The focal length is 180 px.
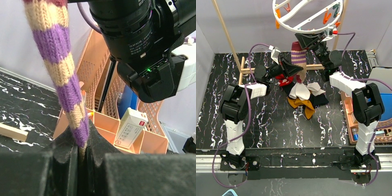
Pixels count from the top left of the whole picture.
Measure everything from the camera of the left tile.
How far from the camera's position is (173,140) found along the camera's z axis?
0.751 meters

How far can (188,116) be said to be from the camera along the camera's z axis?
0.824 meters

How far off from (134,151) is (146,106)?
0.244 meters

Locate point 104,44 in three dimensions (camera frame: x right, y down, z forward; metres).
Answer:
(0.022, -0.200, 0.663)

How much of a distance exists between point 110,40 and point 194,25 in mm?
106

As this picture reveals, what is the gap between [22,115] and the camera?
489 mm

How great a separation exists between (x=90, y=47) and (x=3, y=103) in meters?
0.364

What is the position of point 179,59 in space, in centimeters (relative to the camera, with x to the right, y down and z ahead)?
(10.3, -4.9, 23.3)

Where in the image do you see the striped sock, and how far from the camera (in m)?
(58, 53), 0.063 m

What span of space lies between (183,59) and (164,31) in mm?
48

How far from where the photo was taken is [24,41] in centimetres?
66.6

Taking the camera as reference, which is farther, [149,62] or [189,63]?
[189,63]

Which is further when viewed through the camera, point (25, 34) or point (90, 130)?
point (25, 34)

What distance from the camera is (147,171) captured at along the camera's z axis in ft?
0.103

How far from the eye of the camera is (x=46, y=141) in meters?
0.449

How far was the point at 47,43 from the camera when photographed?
0.198 feet

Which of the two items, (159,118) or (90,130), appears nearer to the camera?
(90,130)

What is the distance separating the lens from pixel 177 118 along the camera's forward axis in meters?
0.830
